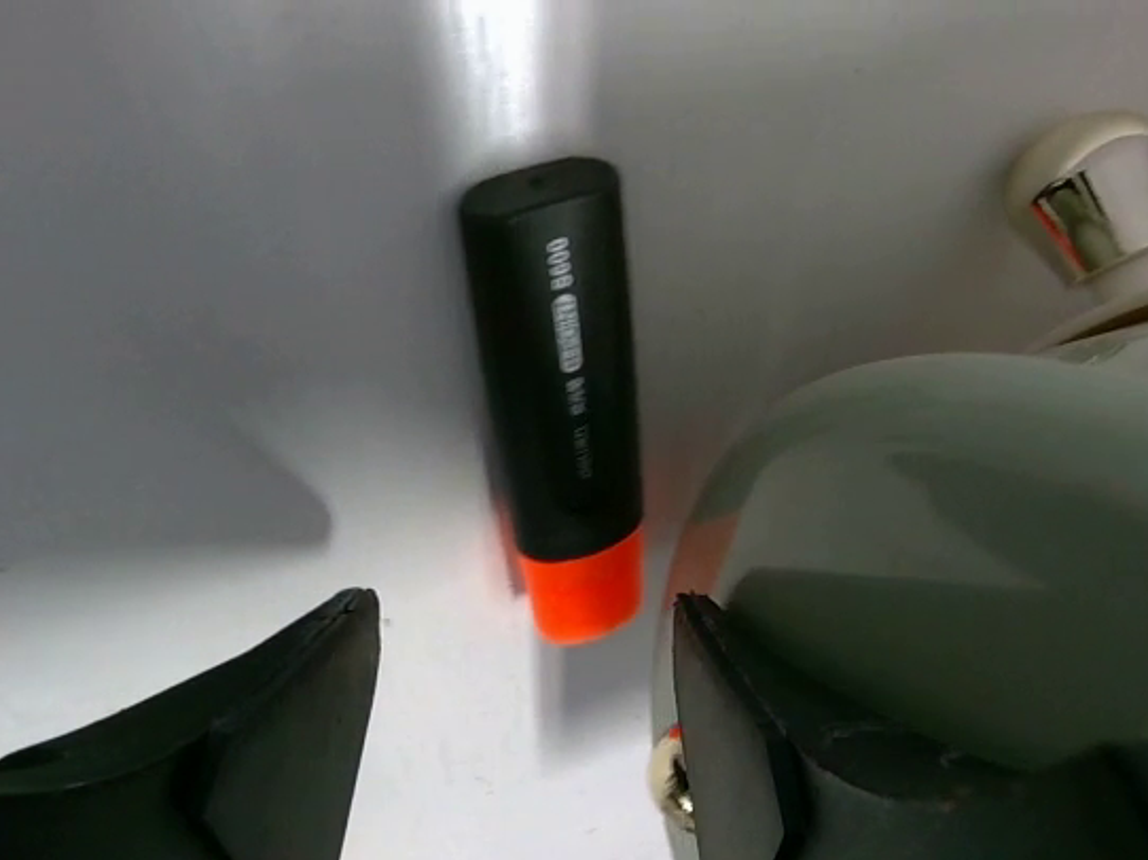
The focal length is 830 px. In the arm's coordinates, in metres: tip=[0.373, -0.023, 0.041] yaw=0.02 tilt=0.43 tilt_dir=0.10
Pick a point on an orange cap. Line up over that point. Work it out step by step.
Orange cap: pixel (583, 598)
Spot straight below the gripper: (465, 500)
Gap right in the picture ≈ 0.019 m
Gap up in the picture ≈ -0.021 m
Picture right, in the arm's axes = (cos(yaw), sin(yaw)) = (cos(0.02), sin(0.02)) = (1.000, 0.020)
Picture up, in the arm's axes = (-sin(yaw), cos(yaw)) = (-0.020, 1.000)
Move = gap right · picture right + gap up · picture up = 0.019 · (1.000, 0.020) + (-0.021) · (-0.020, 1.000) = (0.019, -0.021) m
Target = tip + move = (0.373, -0.023) + (0.019, -0.021) = (0.392, -0.044) m
Length of the move = √(0.019² + (-0.021)²) = 0.028 m
Lined up before the move (within 0.02 m)? 0.028 ≥ 0.02, so no
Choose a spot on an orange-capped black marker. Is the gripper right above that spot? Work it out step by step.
Orange-capped black marker: pixel (541, 227)
Spot straight below the gripper: (465, 500)
Gap right in the picture ≈ 0.013 m
Gap up in the picture ≈ 0.063 m
Picture right, in the arm's axes = (cos(yaw), sin(yaw)) = (cos(0.02), sin(0.02)) = (1.000, 0.020)
Picture up, in the arm's axes = (-sin(yaw), cos(yaw)) = (-0.020, 1.000)
Move = gap right · picture right + gap up · picture up = 0.013 · (1.000, 0.020) + 0.063 · (-0.020, 1.000) = (0.012, 0.063) m
Target = tip + move = (0.373, -0.023) + (0.012, 0.063) = (0.385, 0.040) m
Length of the move = √(0.012² + 0.063²) = 0.064 m
Lined up (within 0.02 m)? 0.064 ≥ 0.02, so no
